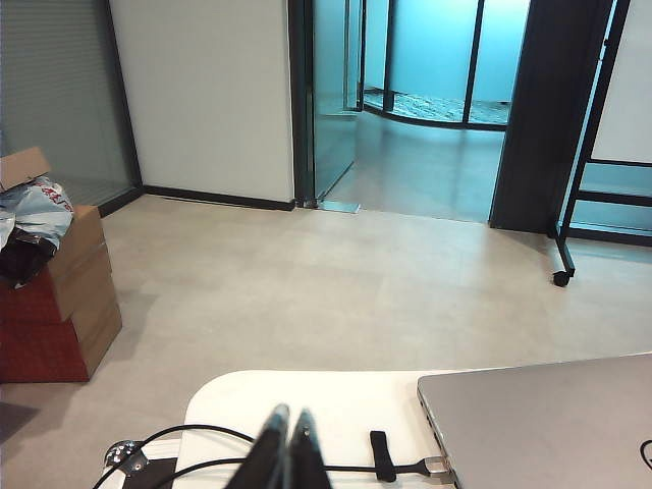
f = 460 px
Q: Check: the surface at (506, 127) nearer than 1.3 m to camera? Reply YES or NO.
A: NO
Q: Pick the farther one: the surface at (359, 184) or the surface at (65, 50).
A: the surface at (359, 184)
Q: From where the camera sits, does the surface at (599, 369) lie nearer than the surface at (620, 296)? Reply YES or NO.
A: YES
